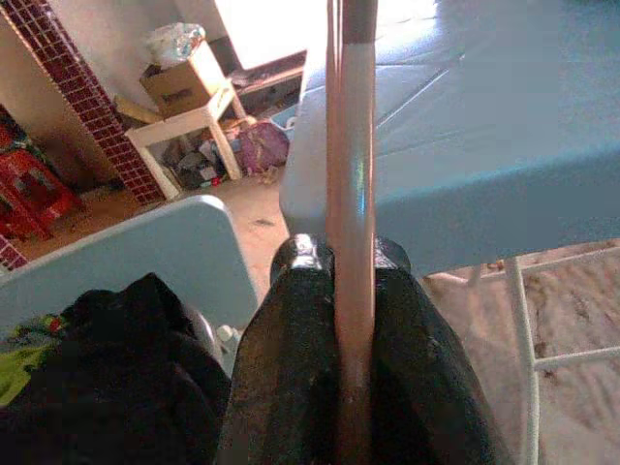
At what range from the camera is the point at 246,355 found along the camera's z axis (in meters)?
0.06

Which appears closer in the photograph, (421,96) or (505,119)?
(505,119)

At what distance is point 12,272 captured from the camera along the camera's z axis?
0.44m

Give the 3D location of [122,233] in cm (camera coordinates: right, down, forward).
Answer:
(-21.6, 0.2, 43.9)

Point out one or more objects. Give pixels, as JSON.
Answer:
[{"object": "pink hanger", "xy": [351, 145]}]

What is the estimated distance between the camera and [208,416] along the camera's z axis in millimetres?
263

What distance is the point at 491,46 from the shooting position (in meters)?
0.24

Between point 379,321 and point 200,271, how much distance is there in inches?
16.78

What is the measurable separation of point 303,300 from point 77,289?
474 mm

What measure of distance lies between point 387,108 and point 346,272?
0.17m

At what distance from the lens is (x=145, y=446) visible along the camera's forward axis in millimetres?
254

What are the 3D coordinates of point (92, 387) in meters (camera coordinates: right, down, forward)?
(-0.175, 0.122, 0.307)

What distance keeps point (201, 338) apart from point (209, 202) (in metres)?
0.17

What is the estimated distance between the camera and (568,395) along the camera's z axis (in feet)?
2.49

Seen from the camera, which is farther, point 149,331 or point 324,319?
point 149,331

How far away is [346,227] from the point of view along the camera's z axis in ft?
0.22

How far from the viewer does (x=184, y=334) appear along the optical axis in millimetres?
337
